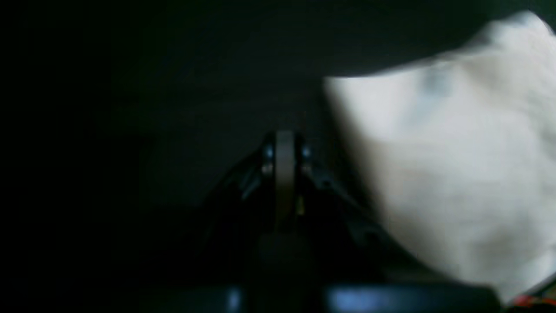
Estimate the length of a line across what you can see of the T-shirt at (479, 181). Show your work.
Physical span ≈ 20.4 cm
Endpoints: (437, 55), (518, 294)
Apparent span = √((518 - 437)² + (294 - 55)²) = 252 px
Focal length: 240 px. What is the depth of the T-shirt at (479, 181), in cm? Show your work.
Distance = focal length · physical span / apparent span = 240 · 20.4 / 252 = 19.4 cm
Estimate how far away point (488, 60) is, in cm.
18.4
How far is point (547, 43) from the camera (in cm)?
19.2
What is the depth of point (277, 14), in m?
0.17
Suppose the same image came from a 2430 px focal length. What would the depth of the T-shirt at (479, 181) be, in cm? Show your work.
Distance = focal length · physical span / apparent span = 2430 · 20.4 / 252 = 196.7 cm
